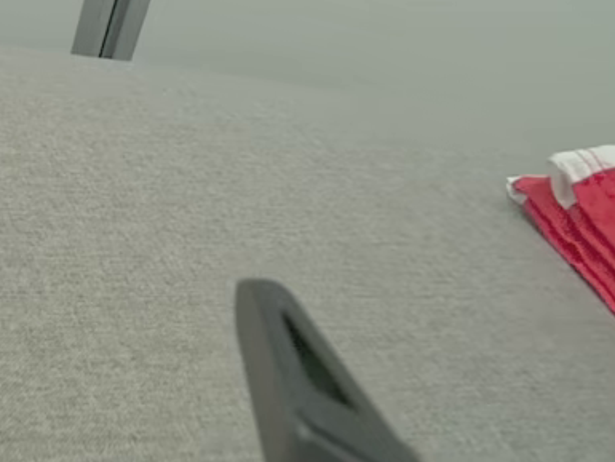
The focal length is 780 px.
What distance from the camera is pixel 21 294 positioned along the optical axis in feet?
0.699

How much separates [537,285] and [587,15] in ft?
2.443

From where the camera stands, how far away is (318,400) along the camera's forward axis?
0.086m

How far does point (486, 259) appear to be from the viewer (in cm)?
35.1

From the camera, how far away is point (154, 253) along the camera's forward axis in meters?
0.257

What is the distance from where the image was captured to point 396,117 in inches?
19.43

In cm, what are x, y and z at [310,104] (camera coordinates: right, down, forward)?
(0.0, -7.0, 45.5)

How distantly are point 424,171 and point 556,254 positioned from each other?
0.072 metres

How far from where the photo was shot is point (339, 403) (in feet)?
0.287

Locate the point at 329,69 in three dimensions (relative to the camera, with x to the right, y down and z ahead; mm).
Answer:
(20, -173, 881)

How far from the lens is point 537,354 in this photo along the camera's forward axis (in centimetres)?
30.3

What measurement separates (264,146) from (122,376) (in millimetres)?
186

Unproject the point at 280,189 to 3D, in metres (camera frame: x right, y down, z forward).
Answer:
(-0.012, -0.017, 0.334)

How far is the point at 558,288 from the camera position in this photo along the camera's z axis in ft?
1.161

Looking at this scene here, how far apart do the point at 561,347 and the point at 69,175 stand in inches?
7.43

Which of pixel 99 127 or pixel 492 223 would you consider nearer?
pixel 99 127

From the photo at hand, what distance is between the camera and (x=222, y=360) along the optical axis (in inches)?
8.99

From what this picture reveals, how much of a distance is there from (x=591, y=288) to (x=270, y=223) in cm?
14.5

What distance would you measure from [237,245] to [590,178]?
0.188 metres
